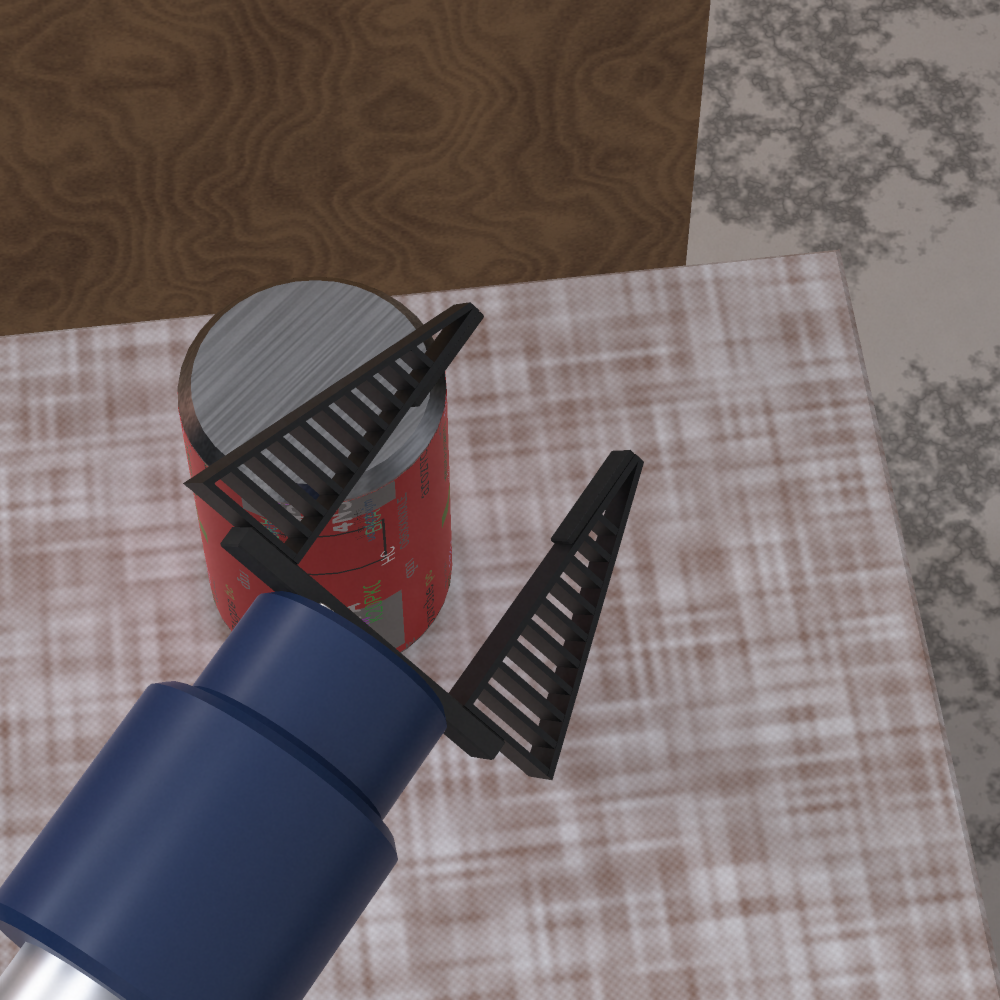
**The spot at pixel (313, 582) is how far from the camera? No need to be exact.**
It's roughly 2 feet from the lens.

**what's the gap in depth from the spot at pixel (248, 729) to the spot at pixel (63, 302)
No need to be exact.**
2 feet, approximately.

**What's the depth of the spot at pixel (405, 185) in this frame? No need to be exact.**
Around 4 feet.

